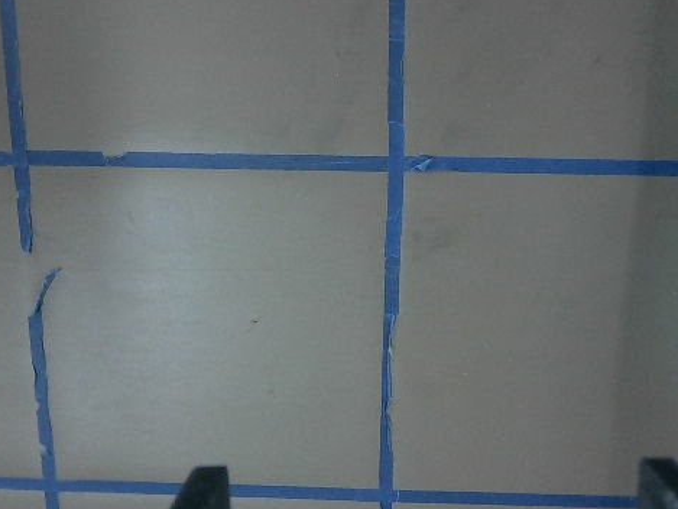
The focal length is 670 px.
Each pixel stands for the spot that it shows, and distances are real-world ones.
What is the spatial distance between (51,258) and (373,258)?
21.9 cm

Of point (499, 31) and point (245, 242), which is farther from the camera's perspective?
point (245, 242)

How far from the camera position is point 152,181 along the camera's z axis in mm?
449

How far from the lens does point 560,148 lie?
1.375 ft

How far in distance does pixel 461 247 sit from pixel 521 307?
57 mm

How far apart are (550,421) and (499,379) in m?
0.048

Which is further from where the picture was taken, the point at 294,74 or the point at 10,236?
the point at 10,236

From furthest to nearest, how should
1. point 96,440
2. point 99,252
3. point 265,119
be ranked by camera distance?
point 96,440 → point 99,252 → point 265,119

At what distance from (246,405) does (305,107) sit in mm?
211

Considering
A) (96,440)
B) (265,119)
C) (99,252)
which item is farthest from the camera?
(96,440)

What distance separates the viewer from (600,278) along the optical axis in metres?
0.437

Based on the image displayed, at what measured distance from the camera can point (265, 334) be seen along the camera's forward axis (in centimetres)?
46.8

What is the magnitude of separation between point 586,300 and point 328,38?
239mm

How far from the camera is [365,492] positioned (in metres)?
0.490

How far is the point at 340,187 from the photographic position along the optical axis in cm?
43.8

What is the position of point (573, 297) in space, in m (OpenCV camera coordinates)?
(0.156, 0.029, 0.442)

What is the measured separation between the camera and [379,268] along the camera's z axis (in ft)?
1.473

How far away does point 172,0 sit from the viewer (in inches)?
16.53

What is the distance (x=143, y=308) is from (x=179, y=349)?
37 millimetres

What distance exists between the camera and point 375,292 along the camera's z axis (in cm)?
45.3

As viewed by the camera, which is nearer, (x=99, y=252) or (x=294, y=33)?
(x=294, y=33)

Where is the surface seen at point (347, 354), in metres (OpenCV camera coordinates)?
(0.006, 0.069, 0.466)

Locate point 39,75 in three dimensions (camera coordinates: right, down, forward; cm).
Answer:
(-19.1, -11.5, 44.0)
